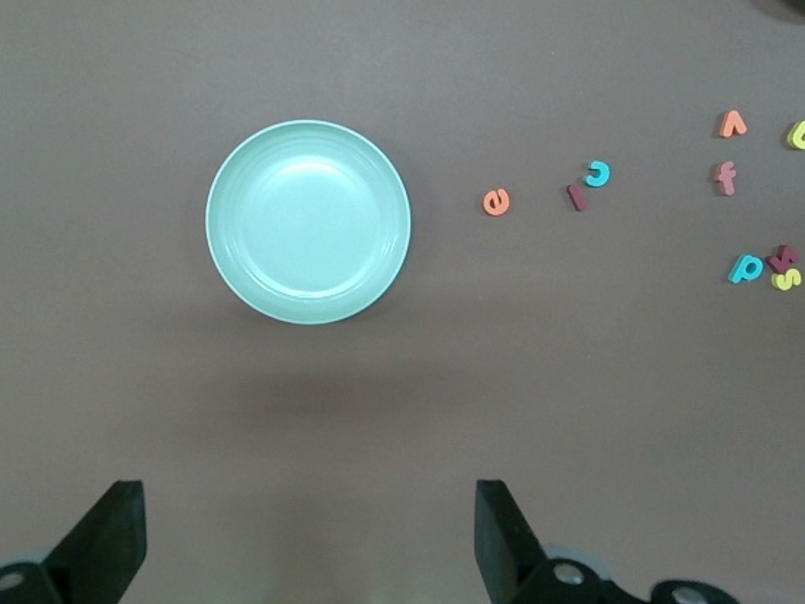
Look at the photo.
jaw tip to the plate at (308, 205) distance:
0.416 m
